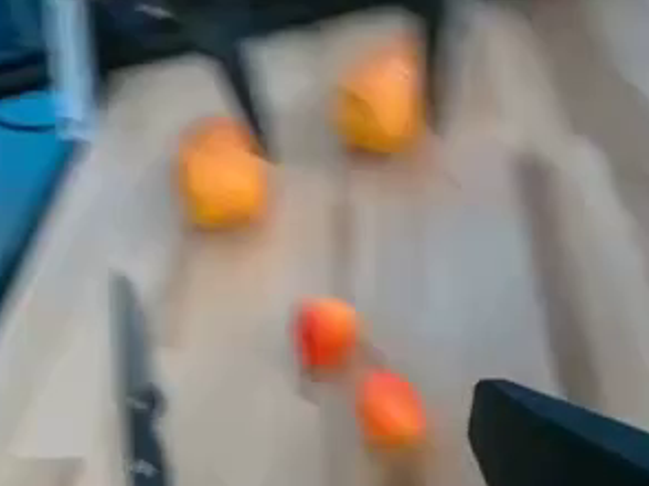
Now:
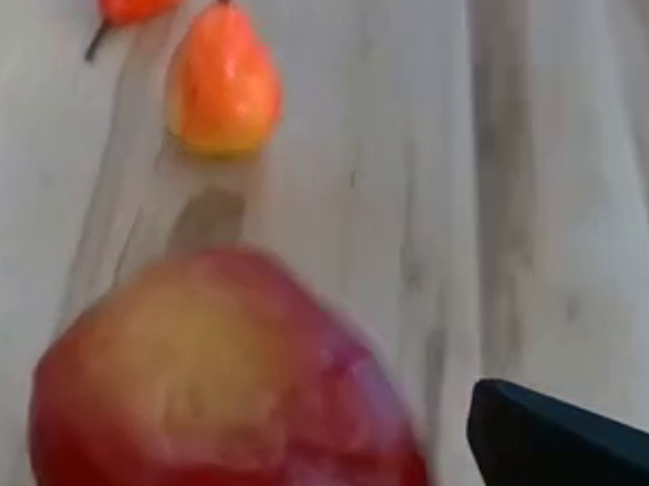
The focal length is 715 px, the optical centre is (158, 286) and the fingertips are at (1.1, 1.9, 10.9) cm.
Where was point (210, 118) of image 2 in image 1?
[385, 436]
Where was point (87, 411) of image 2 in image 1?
out of view
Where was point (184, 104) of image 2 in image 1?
[368, 427]
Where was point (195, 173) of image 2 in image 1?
[384, 465]
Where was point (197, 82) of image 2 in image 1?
[374, 416]
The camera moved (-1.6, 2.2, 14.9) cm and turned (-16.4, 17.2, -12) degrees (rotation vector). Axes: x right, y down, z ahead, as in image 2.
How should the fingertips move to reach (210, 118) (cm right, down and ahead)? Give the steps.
Same point in image 1: (385, 436)
Lens distortion: small
Corrected for the turn = (385, 436) rotated by (16.4, -17.2, 12) degrees = (148, 246)
Disparity in y = 246 - 118 = 128 px
Pixels from centre = 246 - 286 = -40 px
Depth = (focal length · move down - pixels from centre · move ahead) / disparity = (715 · 2.2 - (-40) · 14.9) / 128 = (1573 - (-596)) / 128 = 2169 / 128 = 16.9 cm
Right of the camera = (x - centre x) · depth / focal length = (210 - 158) · 16.9 / 715 = 1.2 cm
Down from the camera = (y - centre y) · depth / focal length = (118 - 286) · 16.9 / 715 = -4.0 cm
Offset = (right, down, depth) - fingertips = (1.2, -4.0, 16.9) - (1.1, 1.9, 10.9) = (0.1, -5.9, 6.0) cm
Is that point where the fingertips would close? no
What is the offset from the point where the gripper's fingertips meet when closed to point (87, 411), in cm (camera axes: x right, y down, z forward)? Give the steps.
Same point in image 1: out of view, so can't triangulate
Estimated depth ≈ 9.2 cm
Right of the camera = (x - centre x) · depth / focal length = (87 - 158) · 9.2 / 715 = -0.9 cm
Down from the camera = (y - centre y) · depth / focal length = (411 - 286) · 9.2 / 715 = 1.6 cm
Offset = (right, down, depth) - fingertips = (-0.9, 1.6, 9.2) - (1.1, 1.9, 10.9) = (-2.0, -0.3, -1.7) cm
Is that point where the fingertips would close? yes
